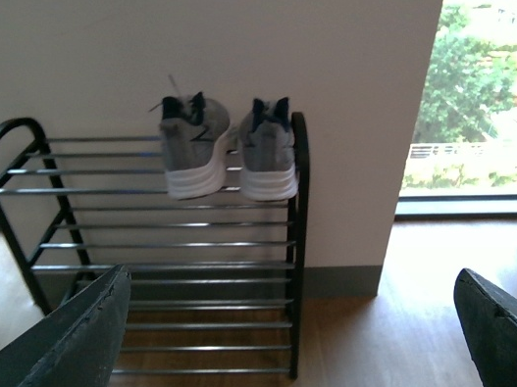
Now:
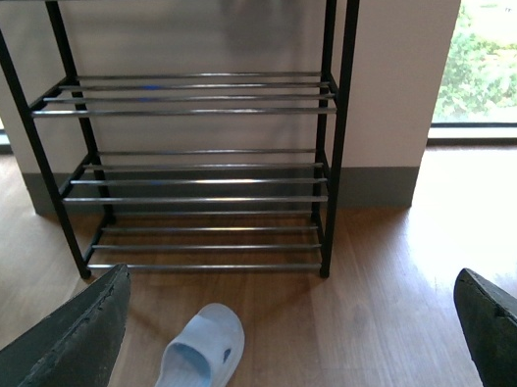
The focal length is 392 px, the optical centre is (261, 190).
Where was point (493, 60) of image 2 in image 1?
[487, 62]
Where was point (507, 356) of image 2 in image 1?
on the gripper
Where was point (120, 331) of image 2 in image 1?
on the gripper
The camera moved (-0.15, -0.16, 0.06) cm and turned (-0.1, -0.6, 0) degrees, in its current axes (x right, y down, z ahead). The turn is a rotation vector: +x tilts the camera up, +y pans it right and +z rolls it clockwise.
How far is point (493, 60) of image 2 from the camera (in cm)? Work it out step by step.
Match in image 1: (487, 62)
Lens distortion: small
Corrected for the turn = (487, 62) rotated by (0.1, 0.6, 0) degrees = (493, 60)
Disparity in x = 493 − 493 = 0 px, too small to triangulate
Estimated depth ≈ 110.9 cm
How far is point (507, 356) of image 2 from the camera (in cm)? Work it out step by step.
Match in image 1: it moves with the camera, so can't triangulate
Estimated depth ≈ 8.0 cm
